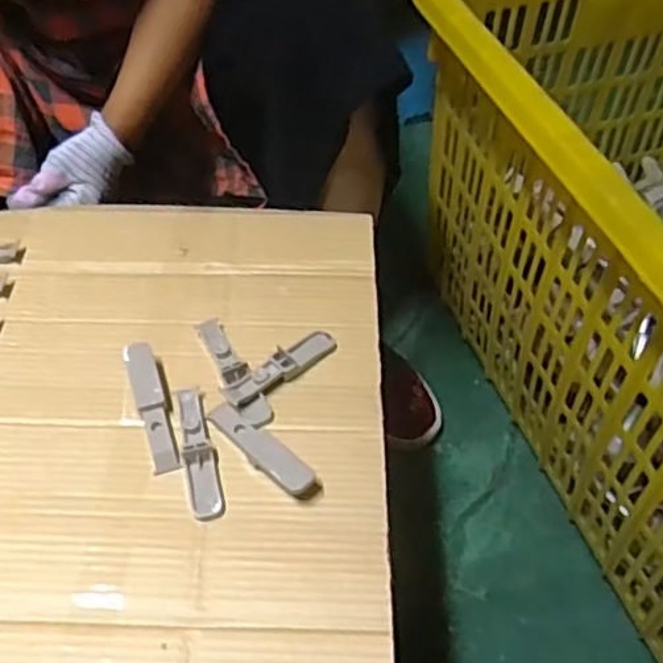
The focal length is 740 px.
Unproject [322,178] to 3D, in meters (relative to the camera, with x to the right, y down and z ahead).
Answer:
(-0.010, -0.148, 0.733)

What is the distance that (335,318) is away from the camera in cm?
59.9

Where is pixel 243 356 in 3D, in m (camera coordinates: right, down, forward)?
(-0.067, 0.019, 0.560)

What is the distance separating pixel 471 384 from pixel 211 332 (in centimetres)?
45.9

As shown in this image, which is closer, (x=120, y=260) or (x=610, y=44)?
(x=120, y=260)

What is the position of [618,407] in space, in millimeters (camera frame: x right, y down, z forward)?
(239, 64, 635)

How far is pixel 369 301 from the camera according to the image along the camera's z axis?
0.610 m

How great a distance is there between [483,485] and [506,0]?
20.88 inches

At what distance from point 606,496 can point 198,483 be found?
0.412 meters

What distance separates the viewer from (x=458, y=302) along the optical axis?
940 millimetres

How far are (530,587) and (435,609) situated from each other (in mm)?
106

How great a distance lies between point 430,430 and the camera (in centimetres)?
86.6

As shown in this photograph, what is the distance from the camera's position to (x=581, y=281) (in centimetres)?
64.1

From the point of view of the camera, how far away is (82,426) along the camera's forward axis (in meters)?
0.520

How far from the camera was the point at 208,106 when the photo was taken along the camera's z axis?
753mm

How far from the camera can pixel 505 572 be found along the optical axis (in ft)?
2.550

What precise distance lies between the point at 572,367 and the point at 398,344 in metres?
0.309

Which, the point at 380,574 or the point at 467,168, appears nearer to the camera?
the point at 380,574

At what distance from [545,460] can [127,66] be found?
23.48 inches

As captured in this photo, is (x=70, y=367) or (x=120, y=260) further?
(x=120, y=260)

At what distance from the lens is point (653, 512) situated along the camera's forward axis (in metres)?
0.633

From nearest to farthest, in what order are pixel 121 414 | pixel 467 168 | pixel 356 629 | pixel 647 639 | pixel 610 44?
pixel 356 629 < pixel 121 414 < pixel 647 639 < pixel 467 168 < pixel 610 44

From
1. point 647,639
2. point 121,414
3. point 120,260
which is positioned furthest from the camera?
point 647,639
